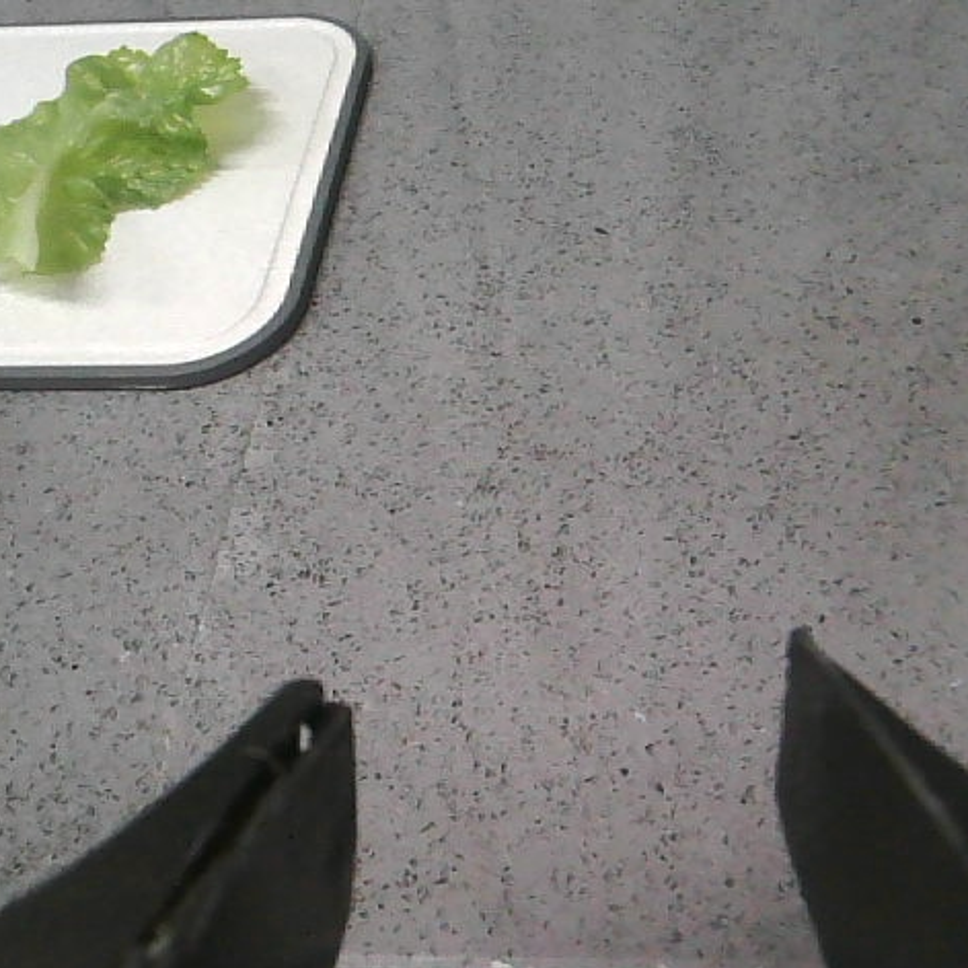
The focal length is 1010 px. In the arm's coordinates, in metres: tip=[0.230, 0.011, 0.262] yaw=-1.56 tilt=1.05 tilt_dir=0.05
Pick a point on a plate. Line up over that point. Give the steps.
Plate: pixel (202, 282)
Where the gripper would land: below the image
Error right in the image ≈ -0.145 m
Error up in the image ≈ 0.259 m
Image right, in the arm's axes = (cos(yaw), sin(yaw)) = (cos(-1.56), sin(-1.56)) = (0.011, -1.000)
Image up, in the arm's axes = (-sin(yaw), cos(yaw)) = (1.000, 0.011)
Move = error right × image right + error up × image up = -0.145 × (0.011, -1.000) + 0.259 × (1.000, 0.011) = (0.257, 0.148) m
Goal = tip + move = (0.230, 0.011) + (0.257, 0.148) = (0.487, 0.159) m
Length of the move = √(0.257² + 0.148²) = 0.297 m
Lined up before the move (within 0.02 m)? 0.297 ≥ 0.02, so no
